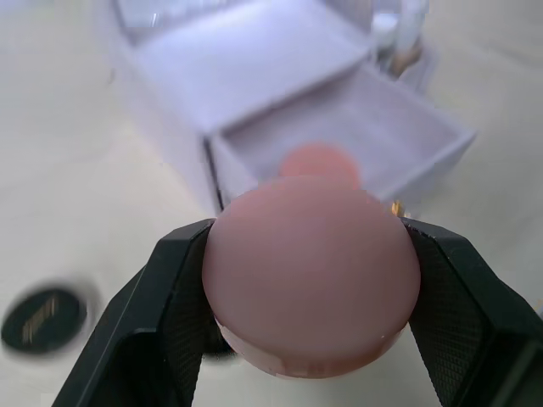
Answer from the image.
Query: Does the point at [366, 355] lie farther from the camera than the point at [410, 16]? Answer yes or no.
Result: No
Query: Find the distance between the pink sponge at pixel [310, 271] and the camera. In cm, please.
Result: 8
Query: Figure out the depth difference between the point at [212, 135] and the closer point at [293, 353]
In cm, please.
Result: 14
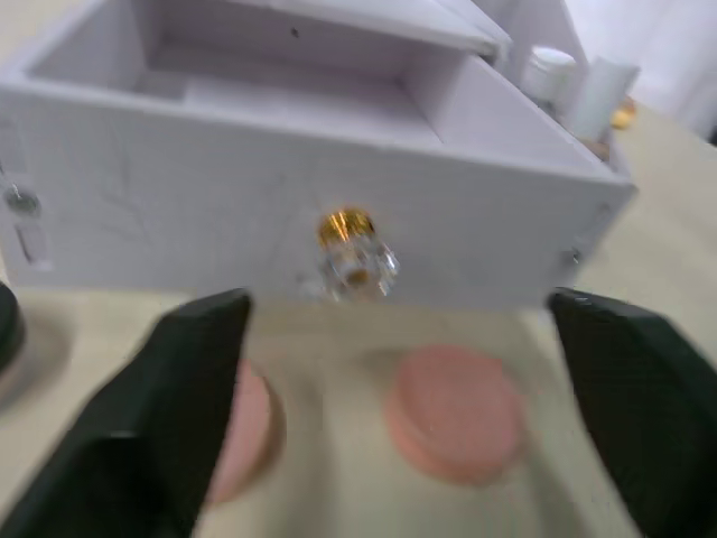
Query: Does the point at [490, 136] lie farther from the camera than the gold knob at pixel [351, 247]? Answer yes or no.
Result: Yes
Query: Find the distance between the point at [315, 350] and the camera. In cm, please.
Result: 19
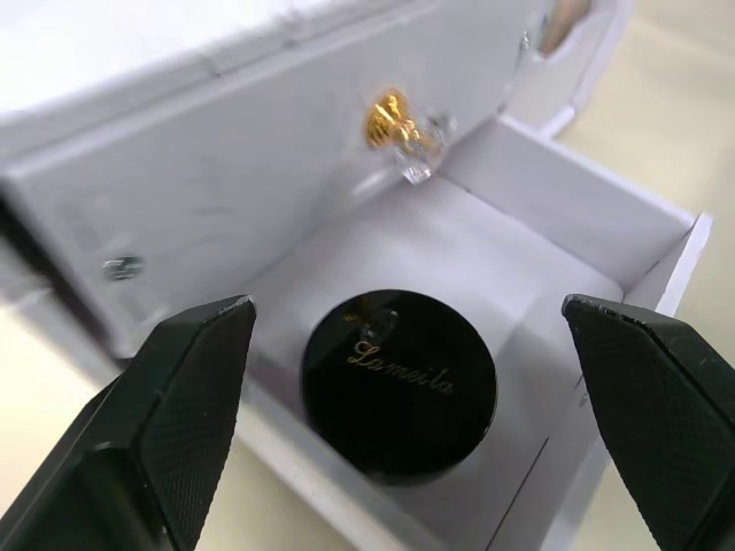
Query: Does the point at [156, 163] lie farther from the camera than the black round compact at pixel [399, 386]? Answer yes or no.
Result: No
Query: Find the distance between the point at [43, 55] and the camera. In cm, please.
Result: 7
